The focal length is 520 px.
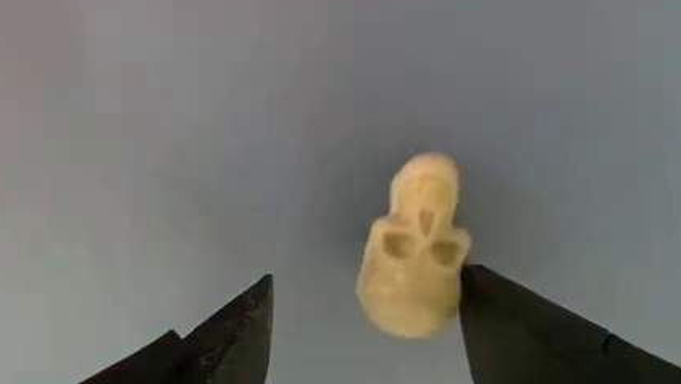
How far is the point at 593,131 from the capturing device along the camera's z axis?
10.6 centimetres

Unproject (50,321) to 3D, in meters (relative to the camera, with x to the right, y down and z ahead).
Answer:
(-0.075, 0.034, 0.129)

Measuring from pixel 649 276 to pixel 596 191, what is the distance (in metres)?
0.025

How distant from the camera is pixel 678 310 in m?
0.120

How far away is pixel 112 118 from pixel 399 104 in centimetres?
6.0

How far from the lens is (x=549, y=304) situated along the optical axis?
0.285 feet

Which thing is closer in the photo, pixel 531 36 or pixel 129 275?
pixel 531 36

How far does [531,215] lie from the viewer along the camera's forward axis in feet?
0.371

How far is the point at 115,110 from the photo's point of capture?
10.8cm

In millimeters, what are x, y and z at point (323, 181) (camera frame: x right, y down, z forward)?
(-4, -2, 112)

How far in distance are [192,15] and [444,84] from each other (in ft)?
0.166

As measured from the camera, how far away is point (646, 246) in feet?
0.375

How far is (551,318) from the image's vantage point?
0.264ft

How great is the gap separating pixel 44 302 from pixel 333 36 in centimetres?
9.7

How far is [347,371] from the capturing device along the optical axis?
131 mm

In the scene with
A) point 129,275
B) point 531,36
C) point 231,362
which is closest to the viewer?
point 231,362

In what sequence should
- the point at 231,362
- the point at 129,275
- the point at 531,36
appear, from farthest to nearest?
1. the point at 129,275
2. the point at 531,36
3. the point at 231,362

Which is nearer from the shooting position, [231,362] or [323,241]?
[231,362]

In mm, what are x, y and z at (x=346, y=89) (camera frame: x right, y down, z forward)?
(1, -20, 104)

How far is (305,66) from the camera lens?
4.05 inches

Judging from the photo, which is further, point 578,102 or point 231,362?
point 578,102

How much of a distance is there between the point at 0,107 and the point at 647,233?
0.462 feet

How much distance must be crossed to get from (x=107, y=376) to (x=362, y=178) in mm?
65
